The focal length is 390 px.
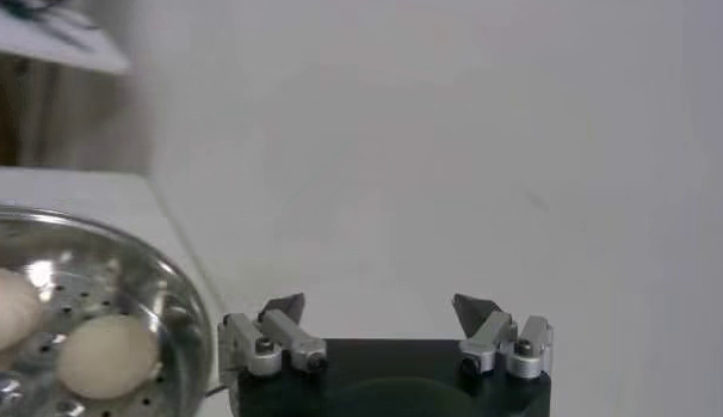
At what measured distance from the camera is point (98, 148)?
1035 millimetres

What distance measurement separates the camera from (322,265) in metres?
0.53

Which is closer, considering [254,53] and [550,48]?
[550,48]

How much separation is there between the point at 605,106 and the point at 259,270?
0.51m

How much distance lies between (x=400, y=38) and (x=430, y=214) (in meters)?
0.20

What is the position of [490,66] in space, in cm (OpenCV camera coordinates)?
(12.3, -13.5, 37.0)

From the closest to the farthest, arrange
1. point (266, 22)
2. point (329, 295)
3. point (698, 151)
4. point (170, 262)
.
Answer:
point (698, 151) → point (170, 262) → point (329, 295) → point (266, 22)

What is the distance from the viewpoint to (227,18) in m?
0.67

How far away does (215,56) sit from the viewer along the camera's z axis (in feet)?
2.27

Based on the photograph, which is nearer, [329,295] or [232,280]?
[329,295]

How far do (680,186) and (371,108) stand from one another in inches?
12.07

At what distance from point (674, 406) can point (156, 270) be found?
1.506 ft

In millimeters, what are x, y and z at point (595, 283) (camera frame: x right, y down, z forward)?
(187, 60, 310)

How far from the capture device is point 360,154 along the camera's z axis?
0.48 meters

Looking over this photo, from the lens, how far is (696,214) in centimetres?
27.0

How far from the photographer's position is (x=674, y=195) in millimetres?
278

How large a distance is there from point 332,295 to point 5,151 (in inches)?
55.74

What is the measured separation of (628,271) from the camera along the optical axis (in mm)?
295

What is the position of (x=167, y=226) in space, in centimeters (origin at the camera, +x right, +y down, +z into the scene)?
(-38.6, 3.6, 77.3)

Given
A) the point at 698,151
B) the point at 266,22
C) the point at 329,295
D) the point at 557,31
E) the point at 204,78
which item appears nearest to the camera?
the point at 698,151

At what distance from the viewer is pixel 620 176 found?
0.30 metres

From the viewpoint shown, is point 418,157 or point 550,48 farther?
point 418,157

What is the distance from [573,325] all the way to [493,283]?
74 millimetres
